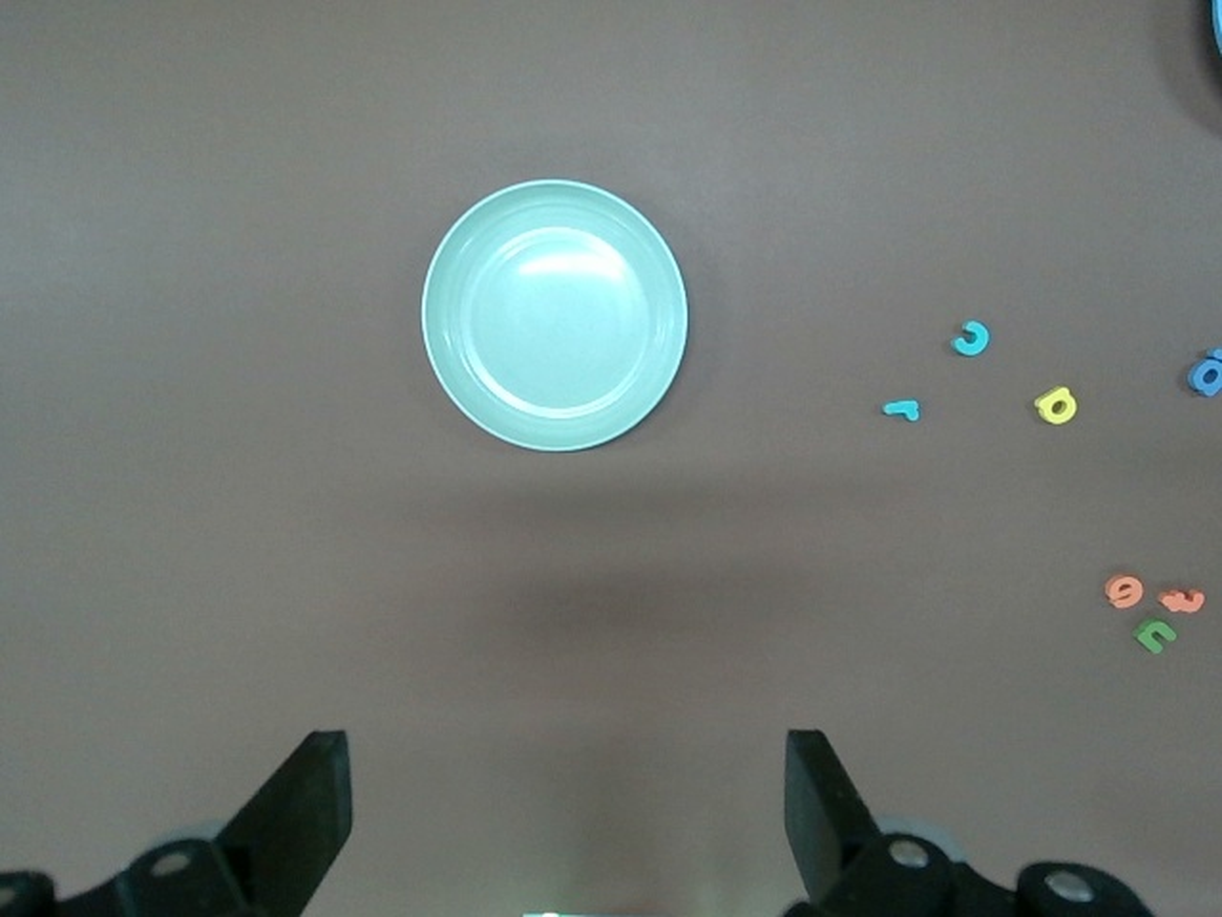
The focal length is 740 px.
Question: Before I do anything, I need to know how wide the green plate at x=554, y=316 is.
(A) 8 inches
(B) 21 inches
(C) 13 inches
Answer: A

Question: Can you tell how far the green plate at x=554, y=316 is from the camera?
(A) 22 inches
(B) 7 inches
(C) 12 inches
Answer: A

